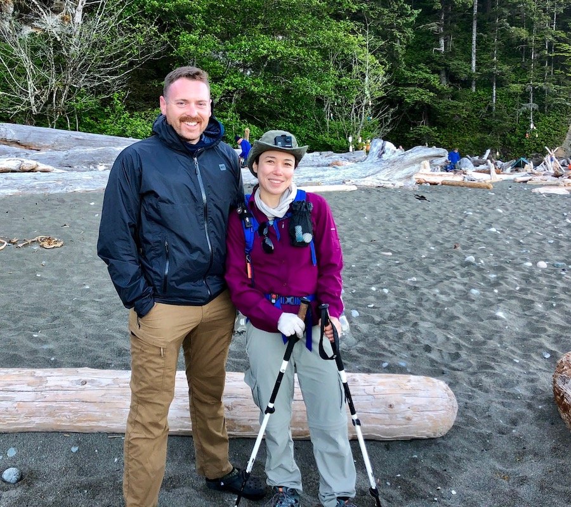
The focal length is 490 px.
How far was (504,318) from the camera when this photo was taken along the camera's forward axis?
5480 mm

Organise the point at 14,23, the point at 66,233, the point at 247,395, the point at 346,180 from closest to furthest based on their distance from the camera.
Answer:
the point at 247,395
the point at 66,233
the point at 346,180
the point at 14,23

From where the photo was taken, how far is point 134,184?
2.47m

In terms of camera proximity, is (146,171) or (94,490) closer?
(146,171)

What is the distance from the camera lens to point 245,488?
2969mm

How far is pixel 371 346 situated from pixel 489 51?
141 ft

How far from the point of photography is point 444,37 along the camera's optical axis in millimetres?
40500

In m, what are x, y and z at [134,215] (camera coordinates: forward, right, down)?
(2.49, -0.77, -0.19)

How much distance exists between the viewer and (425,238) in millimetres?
9047

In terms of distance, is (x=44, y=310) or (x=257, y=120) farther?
(x=257, y=120)

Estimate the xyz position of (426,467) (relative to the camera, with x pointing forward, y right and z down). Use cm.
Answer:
(327, 94, 143)

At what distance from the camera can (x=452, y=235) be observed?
9.31m

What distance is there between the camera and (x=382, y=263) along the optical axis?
7578 mm

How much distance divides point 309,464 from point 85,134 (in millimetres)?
16843

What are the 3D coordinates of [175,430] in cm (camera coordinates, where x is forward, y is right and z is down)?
(344, -77, 125)

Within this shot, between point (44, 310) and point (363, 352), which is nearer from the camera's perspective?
point (363, 352)

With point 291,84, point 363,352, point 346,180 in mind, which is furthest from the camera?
point 291,84

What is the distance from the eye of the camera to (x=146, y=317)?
2.54 metres

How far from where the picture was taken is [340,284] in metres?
2.78

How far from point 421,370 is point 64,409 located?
297 cm

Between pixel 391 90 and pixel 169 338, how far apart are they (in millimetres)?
38400

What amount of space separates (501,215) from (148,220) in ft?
34.6

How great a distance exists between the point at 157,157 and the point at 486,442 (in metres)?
2.97
